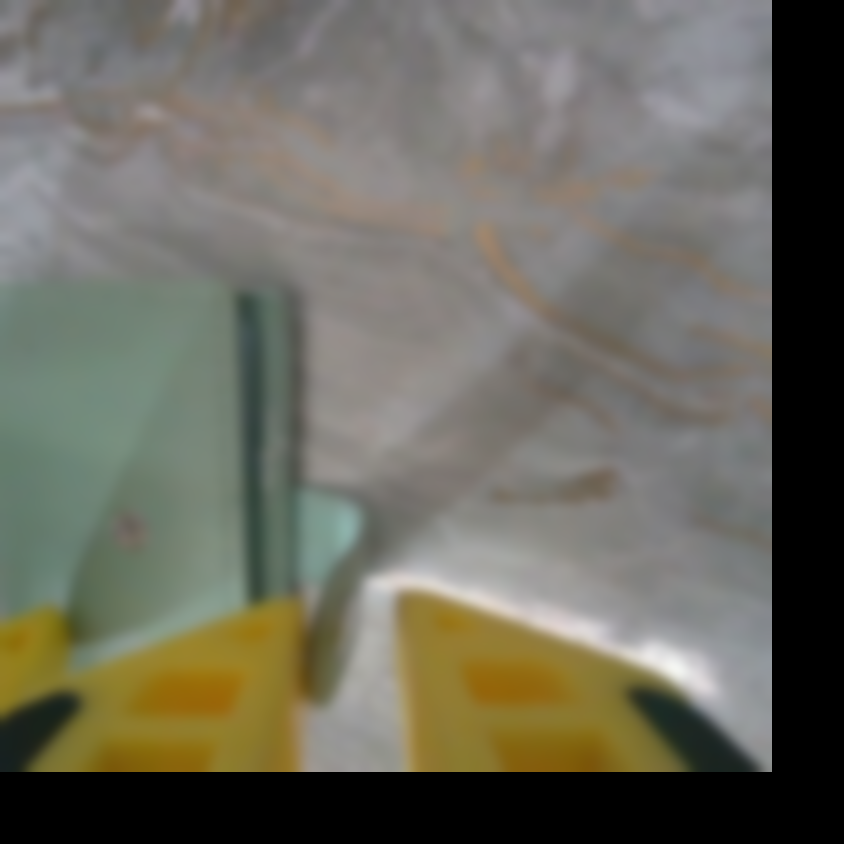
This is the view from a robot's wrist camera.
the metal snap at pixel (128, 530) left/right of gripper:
Left
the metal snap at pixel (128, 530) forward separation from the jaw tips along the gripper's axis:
38 mm
